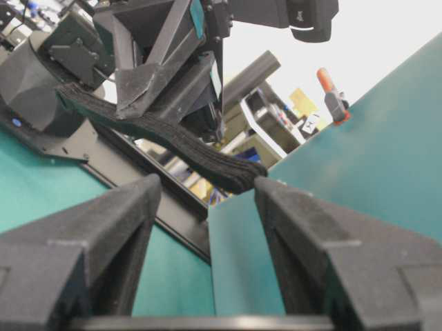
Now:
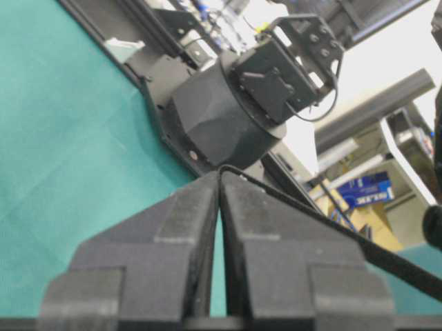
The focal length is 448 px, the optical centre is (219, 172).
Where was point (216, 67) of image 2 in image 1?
[26, 45]
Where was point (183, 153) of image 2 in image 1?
[5, 121]
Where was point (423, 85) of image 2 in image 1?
[271, 65]
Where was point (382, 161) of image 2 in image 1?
[246, 137]
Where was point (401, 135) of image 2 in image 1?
[258, 111]
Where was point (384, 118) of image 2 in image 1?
[243, 100]
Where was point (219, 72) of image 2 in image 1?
[28, 48]
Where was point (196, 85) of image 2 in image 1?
[11, 63]
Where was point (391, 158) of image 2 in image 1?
[254, 133]
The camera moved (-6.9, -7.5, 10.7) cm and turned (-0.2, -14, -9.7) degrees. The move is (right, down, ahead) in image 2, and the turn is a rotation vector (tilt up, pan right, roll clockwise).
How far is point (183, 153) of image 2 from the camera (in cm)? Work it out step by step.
In image 1: (5, 121)
Lens distortion: small
Without the rotation = (5, 121) rotated by (0.2, 14, 9.7) degrees = (138, 100)
Shift in y = 100 − 153 = -53 px
Pixels from centre = 100 − 172 = -72 px
Depth = (focal length × move down − pixels from centre × move ahead) / shift = (448 × (-7.5) − (-72) × 10.7) / (-53) = (-3360 − (-770.4)) / (-53) = -2589.6 / (-53) = 48.9 cm
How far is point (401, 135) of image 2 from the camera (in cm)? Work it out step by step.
In image 1: (258, 111)
Lens distortion: small
Without the rotation = (258, 111) rotated by (0.2, 14, 9.7) degrees = (383, 123)
Shift in x = 383 − 401 = -18 px
Pixels from centre = 383 − 219 = 164 px
Depth = (focal length × move right − pixels from centre × move ahead) / shift = (448 × (-6.9) − 164 × 10.7) / (-18) = (-3091.2 − 1754.8) / (-18) = -4846 / (-18) = 269.2 cm
